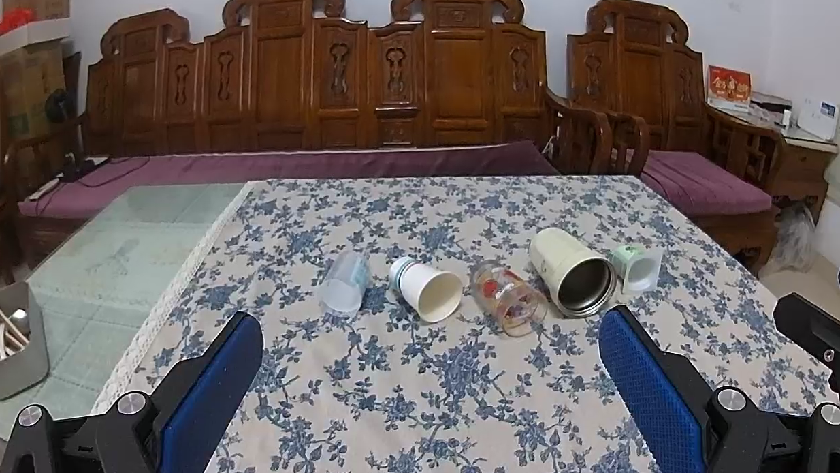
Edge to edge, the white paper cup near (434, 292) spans 5.8 centimeters.
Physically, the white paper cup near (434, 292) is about 9.8 centimeters in length.
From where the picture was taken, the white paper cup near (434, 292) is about 52.0 centimeters away.
